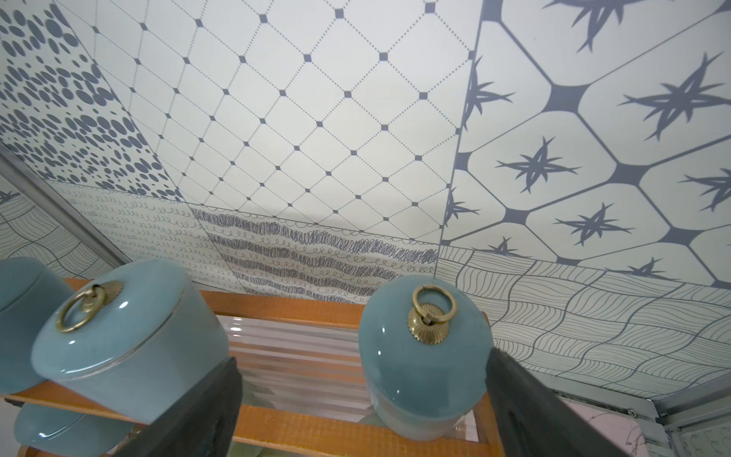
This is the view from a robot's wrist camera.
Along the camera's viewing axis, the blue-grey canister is 128 mm out.
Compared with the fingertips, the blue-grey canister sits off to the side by 30 mm right.
